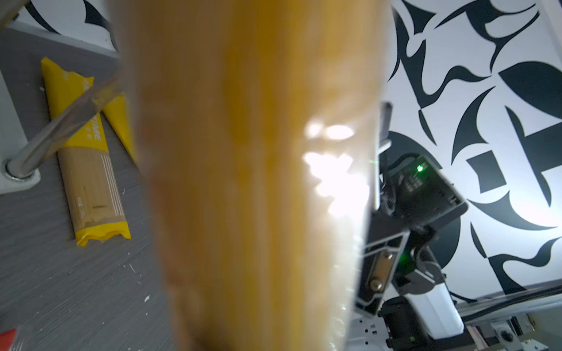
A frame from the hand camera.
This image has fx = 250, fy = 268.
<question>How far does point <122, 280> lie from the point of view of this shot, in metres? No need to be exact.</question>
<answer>Its depth is about 0.41 m.</answer>
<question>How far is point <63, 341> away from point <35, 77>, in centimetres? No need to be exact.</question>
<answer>They're about 39 cm apart.</answer>
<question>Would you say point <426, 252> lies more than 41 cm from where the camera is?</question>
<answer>no</answer>
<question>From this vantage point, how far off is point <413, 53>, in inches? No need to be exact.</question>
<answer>26 in.</answer>
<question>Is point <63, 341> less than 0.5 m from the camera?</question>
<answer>yes</answer>
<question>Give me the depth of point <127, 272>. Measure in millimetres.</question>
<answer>Roughly 422 mm from the viewpoint.</answer>
